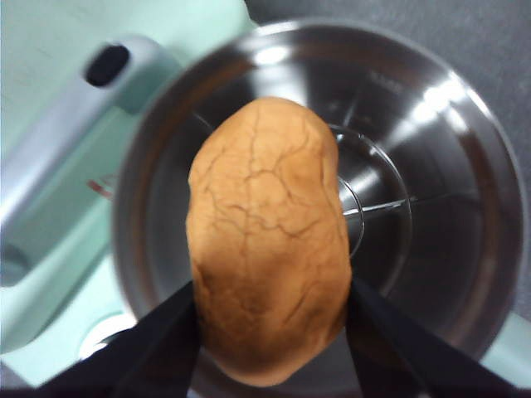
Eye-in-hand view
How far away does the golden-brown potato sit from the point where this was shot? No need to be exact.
around 10 cm

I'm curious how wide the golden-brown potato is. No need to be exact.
around 5 cm

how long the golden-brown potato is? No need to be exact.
around 8 cm

